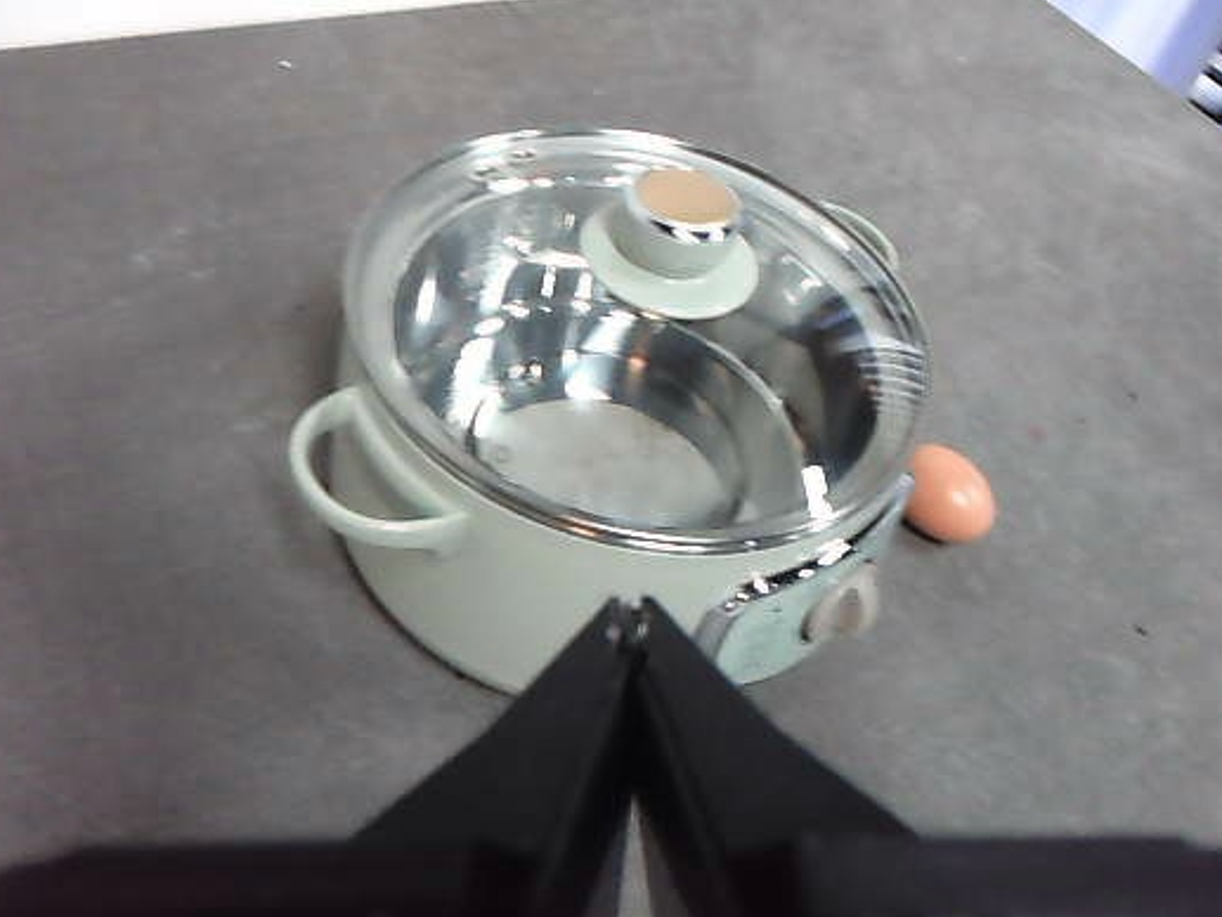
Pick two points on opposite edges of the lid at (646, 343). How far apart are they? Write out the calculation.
Actual size: about 23.4 cm
Edges: (351, 252), (913, 426)
Size in the image = sqrt((913 - 351)^2 + (426 - 252)^2) = 588 px
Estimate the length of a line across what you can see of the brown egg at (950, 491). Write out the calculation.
Actual size: about 4.6 cm
Edges: (950, 450), (950, 540)
Size in the image = 540 - 450 = 90 px
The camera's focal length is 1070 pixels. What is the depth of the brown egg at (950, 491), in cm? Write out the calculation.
Distance = focal length * actual size / size in the image = 1070 * 4.6 / 90 = 54.7 cm
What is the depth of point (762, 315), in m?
0.52
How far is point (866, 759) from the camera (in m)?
0.47
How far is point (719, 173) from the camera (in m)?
0.51
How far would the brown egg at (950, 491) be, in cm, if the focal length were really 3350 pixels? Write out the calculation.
Distance = focal length * actual size / size in the image = 3350 * 4.6 / 90 = 171.2 cm
